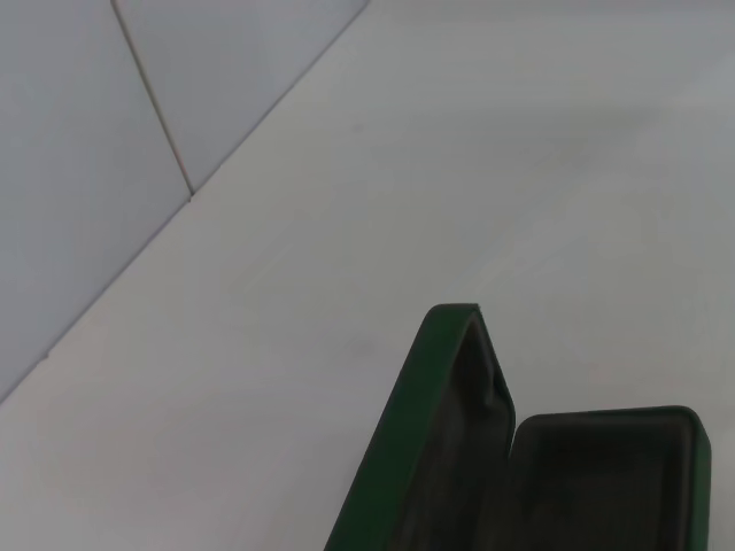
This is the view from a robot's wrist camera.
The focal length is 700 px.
Which of point (346,161) and point (79,448) is at the front, depth-wise? Answer in JSON.

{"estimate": "point (79,448)"}

Which of point (701,168) and point (526,122) is at the front, depth-wise? Answer in JSON.

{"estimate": "point (701,168)"}

Is the separation between point (503,341) and the camera under 70 cm? Answer in JSON.

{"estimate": true}

What's the depth of point (229,330) in this frame (cm)? Answer in JSON.

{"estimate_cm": 34.4}

Guess how far point (332,358) is from the lens. Give it in cm. Answer in JSON.

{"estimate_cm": 31.9}

